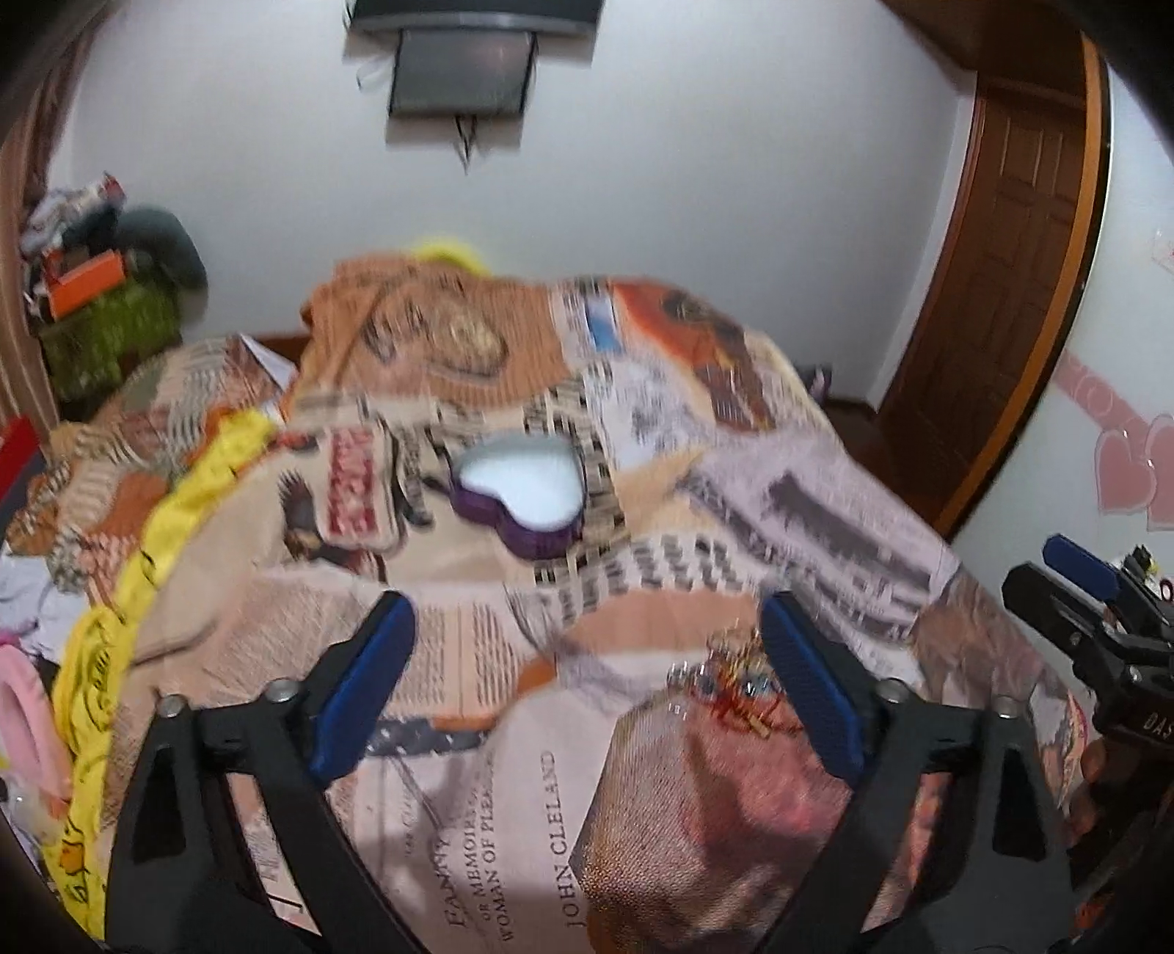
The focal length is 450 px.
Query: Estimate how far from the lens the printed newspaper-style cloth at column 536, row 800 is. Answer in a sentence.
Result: Its depth is about 13.8cm.
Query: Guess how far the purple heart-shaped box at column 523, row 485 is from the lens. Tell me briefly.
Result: Approximately 31.7cm.
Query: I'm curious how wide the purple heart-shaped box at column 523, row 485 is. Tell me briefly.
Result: Maybe 9.3cm.
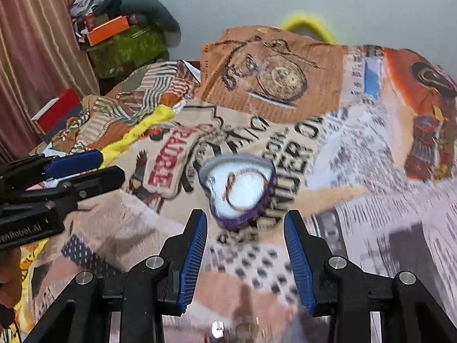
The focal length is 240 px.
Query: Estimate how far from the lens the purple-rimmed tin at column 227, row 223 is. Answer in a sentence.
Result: Its depth is about 27.7cm.
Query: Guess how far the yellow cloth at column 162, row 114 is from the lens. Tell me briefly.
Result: Approximately 58.8cm.
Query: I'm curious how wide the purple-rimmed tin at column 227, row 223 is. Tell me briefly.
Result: Maybe 8.8cm.
